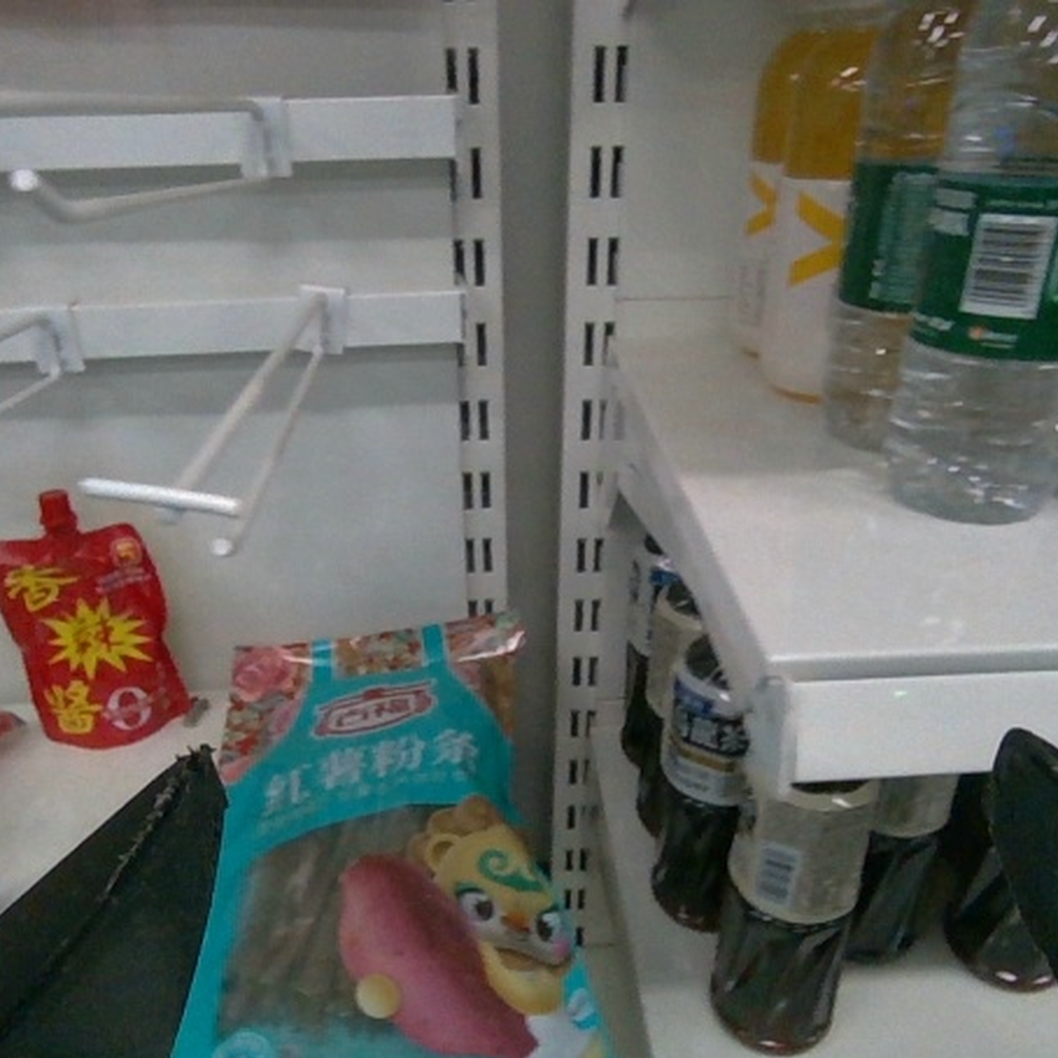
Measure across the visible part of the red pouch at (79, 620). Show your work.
Actual size ~ 9.4 cm
Edge pixels: (17, 645), (162, 588)
Size in the image = sqrt((162 - 17)**2 + (645 - 588)**2) = 156 px
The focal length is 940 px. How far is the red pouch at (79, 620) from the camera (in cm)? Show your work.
Depth = focal length * actual size / size in the image = 940 * 9.4 / 156 = 56.6 cm
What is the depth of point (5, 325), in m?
0.509
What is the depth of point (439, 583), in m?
0.650
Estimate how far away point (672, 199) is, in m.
0.532
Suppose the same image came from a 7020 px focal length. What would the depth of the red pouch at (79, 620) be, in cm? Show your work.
Depth = focal length * actual size / size in the image = 7020 * 9.4 / 156 = 423.0 cm
